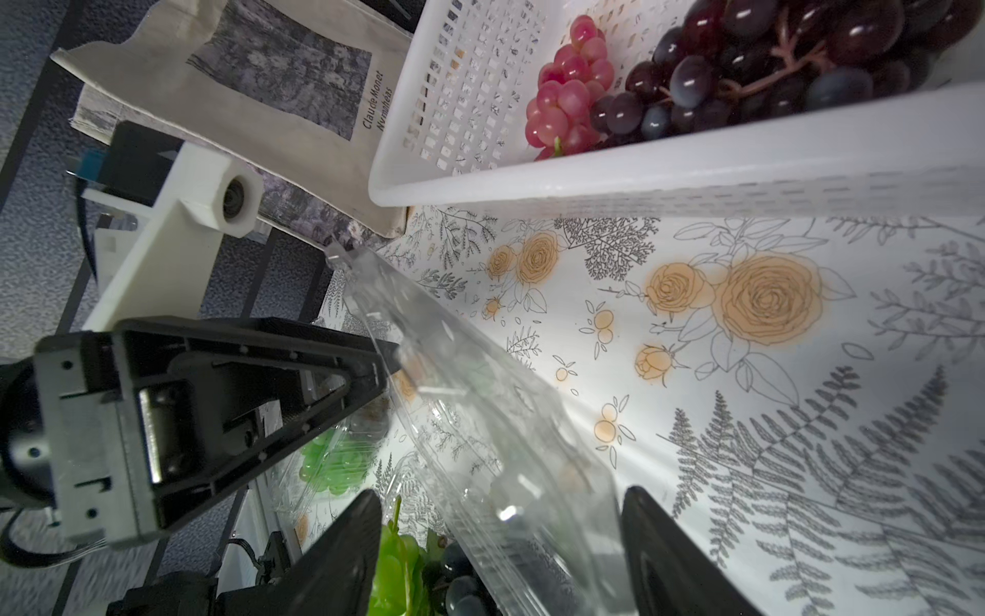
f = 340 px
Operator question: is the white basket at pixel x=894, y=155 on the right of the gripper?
Yes.
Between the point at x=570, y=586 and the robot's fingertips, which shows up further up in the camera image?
The robot's fingertips.
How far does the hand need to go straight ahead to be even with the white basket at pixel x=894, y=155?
About 0.007m.
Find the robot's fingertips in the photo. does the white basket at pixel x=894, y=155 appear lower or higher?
Higher.
